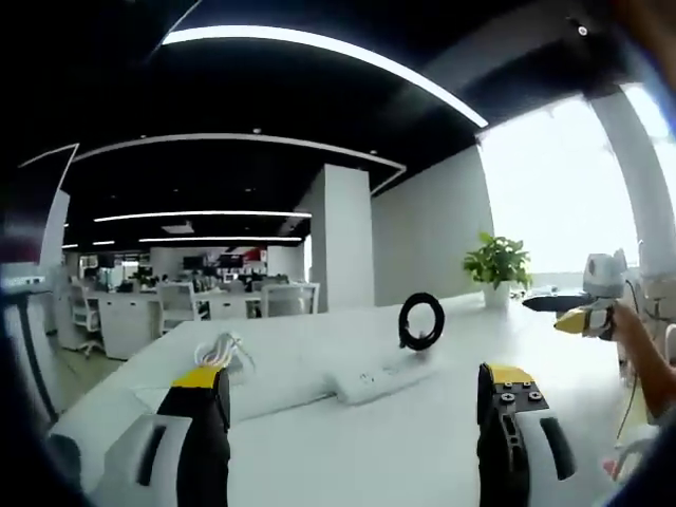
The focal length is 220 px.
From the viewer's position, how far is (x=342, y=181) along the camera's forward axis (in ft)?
9.88

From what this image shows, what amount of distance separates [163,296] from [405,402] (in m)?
2.32

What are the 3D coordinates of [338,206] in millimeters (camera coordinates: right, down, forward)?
(-130, -813, 2956)

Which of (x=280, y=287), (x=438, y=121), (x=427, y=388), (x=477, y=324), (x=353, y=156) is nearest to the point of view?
(x=427, y=388)

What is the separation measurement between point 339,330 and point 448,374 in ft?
1.45

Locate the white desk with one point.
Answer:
(401, 454)

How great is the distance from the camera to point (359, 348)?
0.52 metres

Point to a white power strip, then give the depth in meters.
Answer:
[372, 379], 0.297 meters

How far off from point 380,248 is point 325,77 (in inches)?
106.88

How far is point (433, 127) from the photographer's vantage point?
7.483 ft

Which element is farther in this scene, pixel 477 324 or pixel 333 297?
pixel 333 297

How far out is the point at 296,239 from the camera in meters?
5.24

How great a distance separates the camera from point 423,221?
115.62 inches

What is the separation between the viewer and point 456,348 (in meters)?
0.46

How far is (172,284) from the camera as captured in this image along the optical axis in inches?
65.53

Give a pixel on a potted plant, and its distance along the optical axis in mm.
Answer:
[499, 266], 822 mm

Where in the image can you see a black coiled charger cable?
(421, 321)

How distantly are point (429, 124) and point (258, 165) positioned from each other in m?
2.54

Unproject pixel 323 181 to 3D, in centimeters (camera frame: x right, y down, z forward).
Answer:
(-34.0, -119.3, 295.8)

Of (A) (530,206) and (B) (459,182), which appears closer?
(A) (530,206)

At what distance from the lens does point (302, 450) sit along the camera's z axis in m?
0.17
